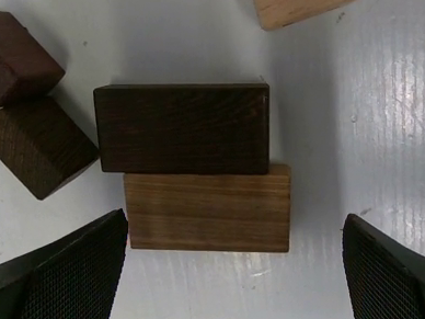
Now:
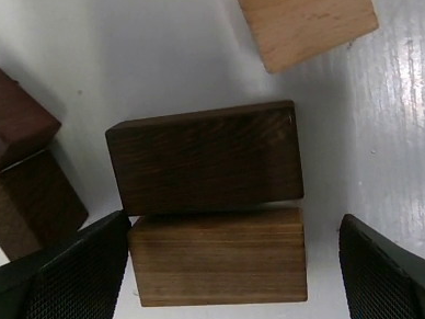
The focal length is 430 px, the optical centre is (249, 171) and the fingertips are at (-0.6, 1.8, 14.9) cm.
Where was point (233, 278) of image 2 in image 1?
[220, 225]
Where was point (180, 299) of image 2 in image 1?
[167, 243]
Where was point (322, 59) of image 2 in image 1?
[312, 27]
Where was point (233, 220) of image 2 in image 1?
[219, 173]
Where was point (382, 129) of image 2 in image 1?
[363, 100]
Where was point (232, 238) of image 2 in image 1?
[222, 185]
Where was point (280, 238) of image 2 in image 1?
[268, 188]
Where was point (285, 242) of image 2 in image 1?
[272, 193]
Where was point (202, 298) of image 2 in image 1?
[188, 243]
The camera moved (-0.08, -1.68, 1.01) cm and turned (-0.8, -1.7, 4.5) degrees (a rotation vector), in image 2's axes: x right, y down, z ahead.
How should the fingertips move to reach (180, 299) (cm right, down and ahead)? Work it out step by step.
Same point in image 1: (167, 243)
Lens distortion: small
Corrected for the turn = (167, 243) rotated by (0.8, 1.7, -4.5) degrees = (186, 242)
Disparity in y = 242 - 299 = -57 px
Pixels from centre = 242 - 171 = 71 px
Depth = (focal length * move down - pixels from centre * move ahead) / disparity = (430 * (-1.68) - 71 * 1.01) / (-57) = (-722.4 - 71.71) / (-57) = -794.11 / (-57) = 13.9 cm
Right of the camera = (x - centre x) * depth / focal length = (180 - 249) * 13.9 / 430 = -2.2 cm
Down from the camera = (y - centre y) * depth / focal length = (299 - 171) * 13.9 / 430 = 4.1 cm
Offset = (right, down, depth) - fingertips = (-2.2, 4.1, 13.9) - (-0.6, 1.8, 14.9) = (-1.6, 2.3, -1.0) cm
Between the fingers? maybe
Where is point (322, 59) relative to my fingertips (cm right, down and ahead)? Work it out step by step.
Same point in image 1: (312, 27)
Lens distortion: small
Corrected for the turn = (312, 27) rotated by (0.8, 1.7, -4.5) degrees = (314, 15)
Disparity in y = 15 - 59 = -44 px
Pixels from centre = 15 - 171 = -156 px
Depth = (focal length * move down - pixels from centre * move ahead) / disparity = (430 * (-1.68) - (-156) * 1.01) / (-44) = (-722.4 - (-157.56)) / (-44) = -564.84 / (-44) = 12.8 cm
Right of the camera = (x - centre x) * depth / focal length = (322 - 249) * 12.8 / 430 = 2.2 cm
Down from the camera = (y - centre y) * depth / focal length = (59 - 171) * 12.8 / 430 = -3.3 cm
Offset = (right, down, depth) - fingertips = (2.2, -3.3, 12.8) - (-0.6, 1.8, 14.9) = (2.8, -5.1, -2.1) cm
Between the fingers? no
